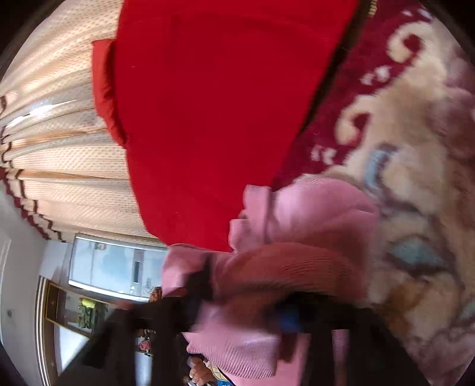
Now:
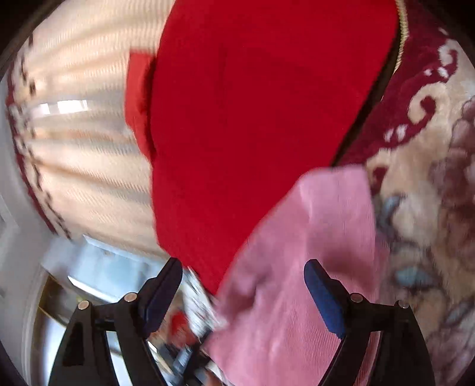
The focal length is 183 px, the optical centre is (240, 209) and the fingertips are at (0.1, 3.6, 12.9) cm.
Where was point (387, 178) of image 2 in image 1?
[371, 126]
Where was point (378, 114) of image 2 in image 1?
[353, 58]
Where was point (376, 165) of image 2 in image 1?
[356, 114]
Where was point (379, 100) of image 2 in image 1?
[353, 45]
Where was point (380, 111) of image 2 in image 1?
[355, 56]
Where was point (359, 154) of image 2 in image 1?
[334, 104]
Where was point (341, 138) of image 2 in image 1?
[312, 93]
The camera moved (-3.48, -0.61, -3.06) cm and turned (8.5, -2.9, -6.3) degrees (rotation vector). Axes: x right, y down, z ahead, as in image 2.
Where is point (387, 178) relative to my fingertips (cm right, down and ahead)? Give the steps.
Match in image 1: (371, 126)
Lens distortion: too large to triangulate
Depth ~ 14.3 cm
Right of the camera ~ 15.3 cm
Down from the camera ~ -3.2 cm
Offset = (right, down, depth) - fingertips = (15.3, -3.2, 14.3) - (0.1, 3.6, 12.9) = (15.2, -6.8, 1.4) cm
If I closed now, would that point be between the fingertips? no
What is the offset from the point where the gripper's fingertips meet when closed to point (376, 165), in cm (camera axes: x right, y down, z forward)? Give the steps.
Match in image 1: (356, 114)
Lens distortion: too large to triangulate
Depth ~ 16.1 cm
Right of the camera ~ 15.5 cm
Down from the camera ~ -4.9 cm
Offset = (right, down, depth) - fingertips = (15.5, -4.9, 16.1) - (0.1, 3.6, 12.9) = (15.4, -8.5, 3.2) cm
If I closed now, would that point be between the fingertips? no
